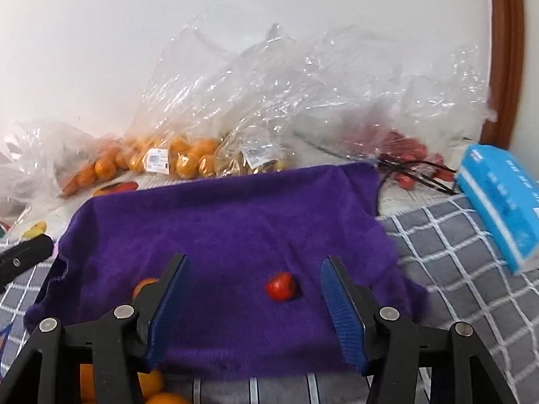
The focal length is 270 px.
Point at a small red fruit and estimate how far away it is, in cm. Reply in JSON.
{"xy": [281, 287], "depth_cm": 20.3}
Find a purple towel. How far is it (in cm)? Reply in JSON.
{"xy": [224, 225], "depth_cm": 29.7}
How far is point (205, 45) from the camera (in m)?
0.312
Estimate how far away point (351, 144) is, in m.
0.322
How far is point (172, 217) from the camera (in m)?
0.315
